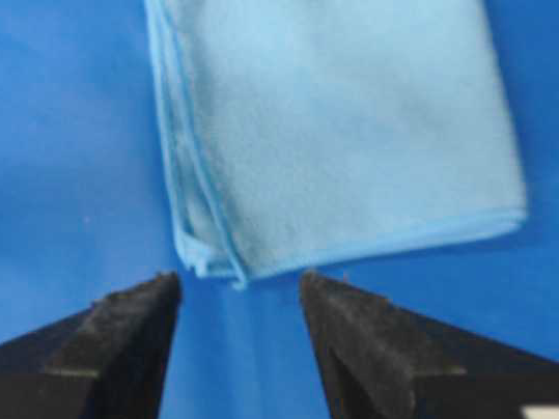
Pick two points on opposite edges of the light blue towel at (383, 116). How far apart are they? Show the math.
Physical size ≈ 14.8 cm
Edges: (162, 146), (504, 100)
Size in the image = sqrt((504 - 162)^2 + (146 - 100)^2) = 345 px
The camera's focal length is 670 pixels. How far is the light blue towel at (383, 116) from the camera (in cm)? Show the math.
Depth = focal length * physical size / size in the image = 670 * 14.8 / 345 = 28.7 cm
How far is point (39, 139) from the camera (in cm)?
30.9
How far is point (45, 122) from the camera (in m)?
0.31
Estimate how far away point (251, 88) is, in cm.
29.5
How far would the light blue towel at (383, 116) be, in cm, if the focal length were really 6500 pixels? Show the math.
Depth = focal length * physical size / size in the image = 6500 * 14.8 / 345 = 278.8 cm
